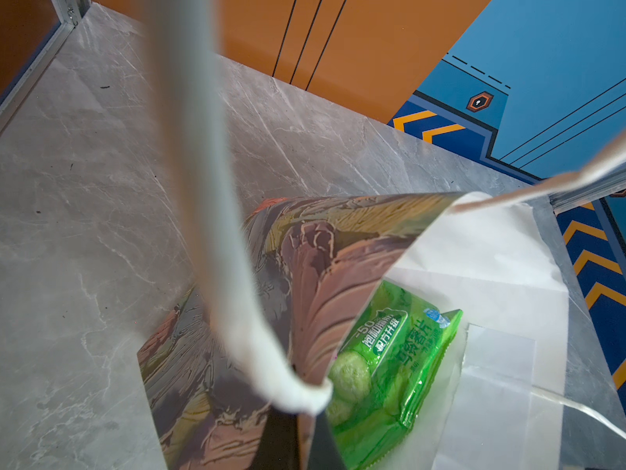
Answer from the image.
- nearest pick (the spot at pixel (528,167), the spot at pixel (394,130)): spot at pixel (394,130)
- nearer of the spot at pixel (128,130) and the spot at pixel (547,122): spot at pixel (128,130)
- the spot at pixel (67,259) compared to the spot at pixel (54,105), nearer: spot at pixel (67,259)
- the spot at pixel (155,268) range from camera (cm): 31.0
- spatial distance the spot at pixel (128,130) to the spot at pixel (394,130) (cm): 50.8
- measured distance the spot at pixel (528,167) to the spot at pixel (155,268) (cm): 89.9
